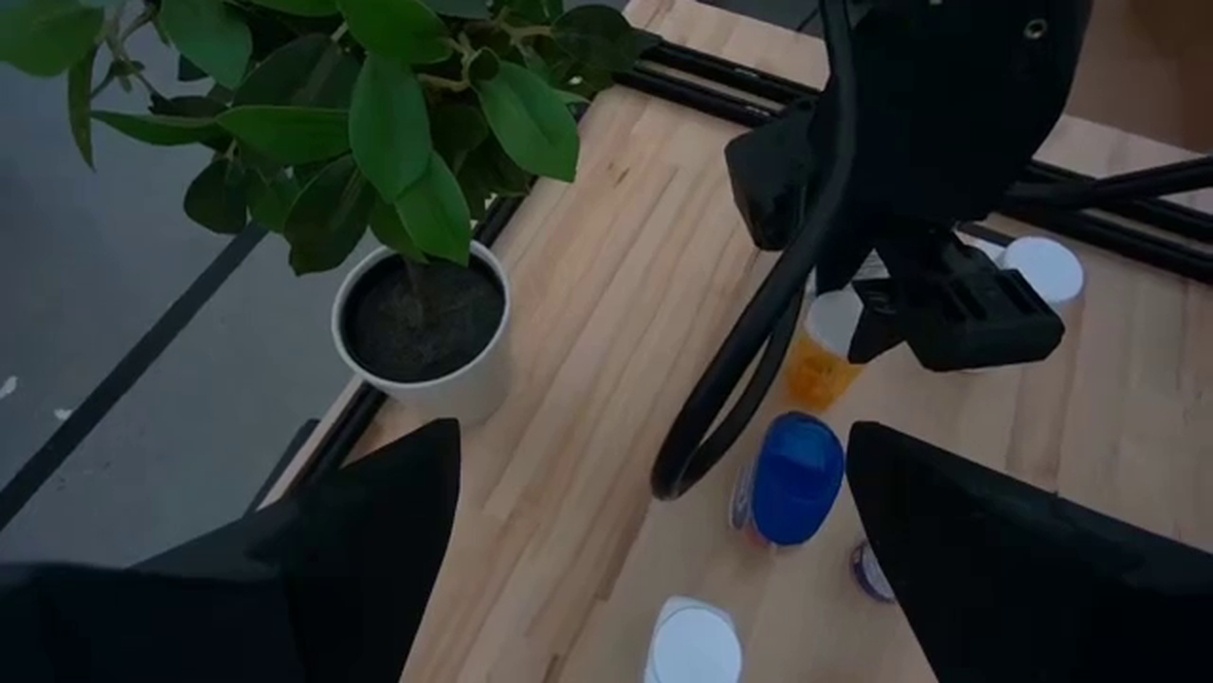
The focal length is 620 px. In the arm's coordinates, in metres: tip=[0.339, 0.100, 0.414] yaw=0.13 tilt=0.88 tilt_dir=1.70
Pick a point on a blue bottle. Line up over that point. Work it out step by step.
Blue bottle: pixel (789, 482)
Where the gripper would land: (631, 627)
Error right in the picture: about 0.076 m
Error up in the picture: about 0.056 m
Picture right, in the arm's axes = (cos(yaw), sin(yaw)) = (cos(0.13), sin(0.13)) = (0.992, 0.130)
Picture up, in the arm's axes = (-sin(yaw), cos(yaw)) = (-0.130, 0.992)
Move = error right * picture right + error up * picture up = 0.076 * (0.992, 0.130) + 0.056 * (-0.130, 0.992) = (0.068, 0.065) m
Goal = tip + move = (0.339, 0.100) + (0.068, 0.065) = (0.407, 0.165) m
Distance to move = sqrt(0.068^2 + 0.065^2) = 0.094 m
Lined up to begin with (within 0.02 m)? 0.094 >= 0.02, so no
